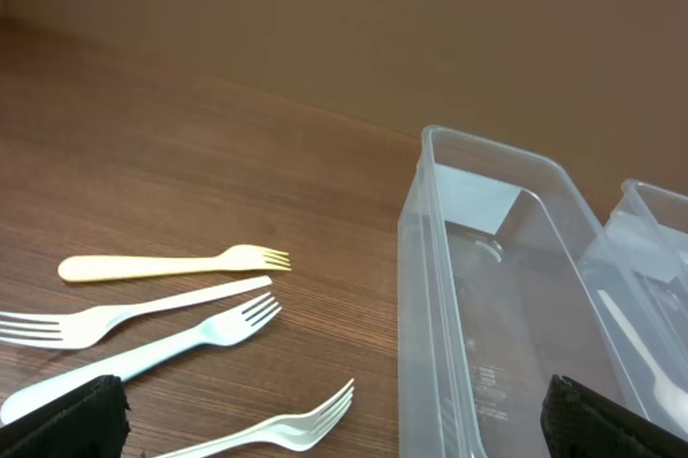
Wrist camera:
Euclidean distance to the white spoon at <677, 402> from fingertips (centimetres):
24.9
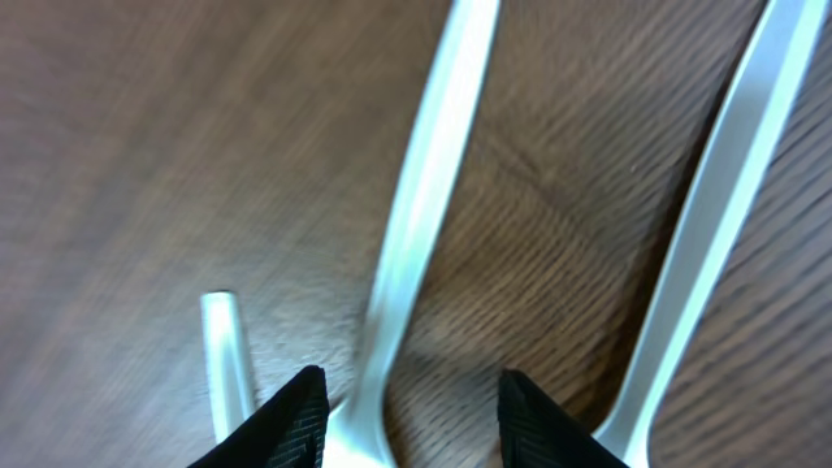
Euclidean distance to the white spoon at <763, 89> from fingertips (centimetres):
9.5
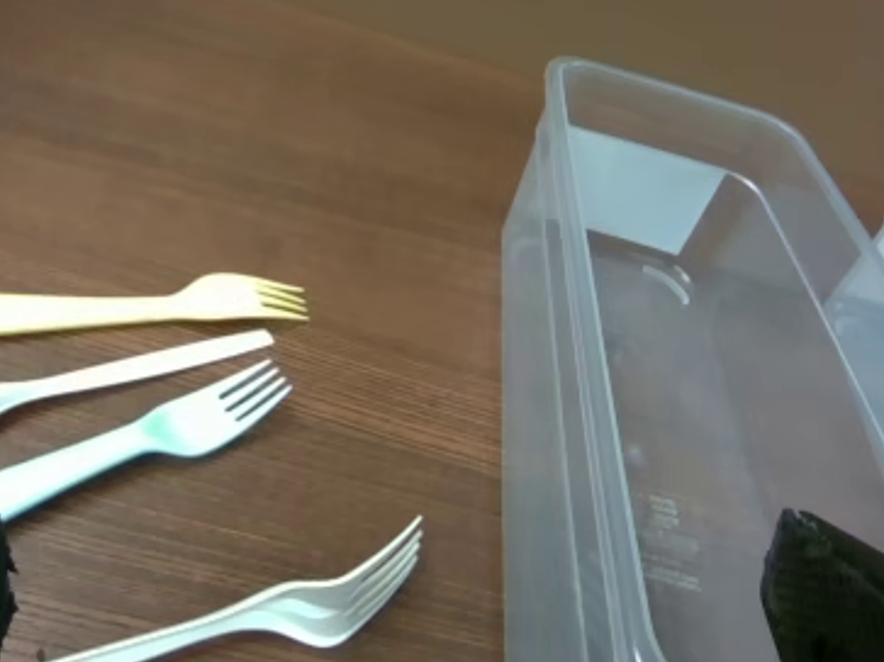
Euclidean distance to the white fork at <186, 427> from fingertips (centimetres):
20.4
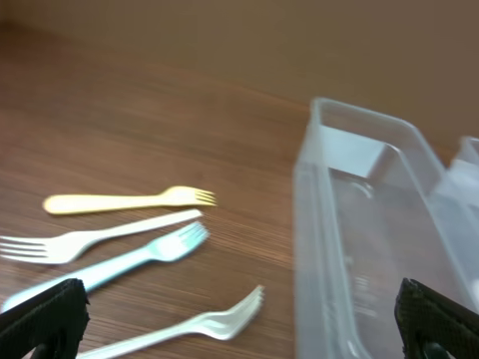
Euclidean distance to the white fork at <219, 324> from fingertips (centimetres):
16.9
